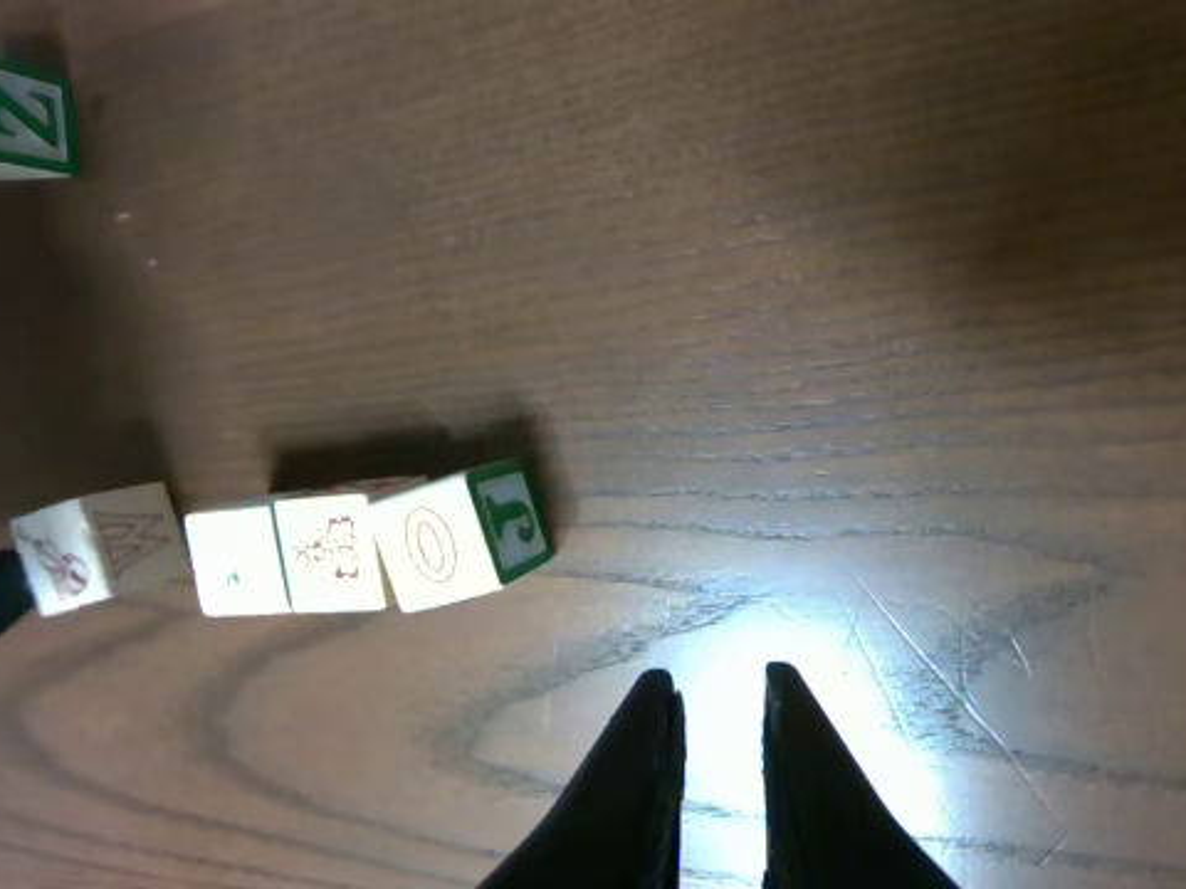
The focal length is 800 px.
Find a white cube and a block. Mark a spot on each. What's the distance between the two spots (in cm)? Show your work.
White cube: at (460, 527), depth ≈ 19.3 cm
Block: at (100, 544), depth ≈ 24.1 cm
Offset across the image ≈ 12.5 cm
Depth offset = 24.1 − 19.3 = 4.8 cm
Straight-line distance = √(offset across the image² + depth offset²) = √(12.5² + 4.8²) = 13.4 cm
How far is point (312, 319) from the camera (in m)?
0.233
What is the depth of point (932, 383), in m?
0.188
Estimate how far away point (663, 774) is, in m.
0.071
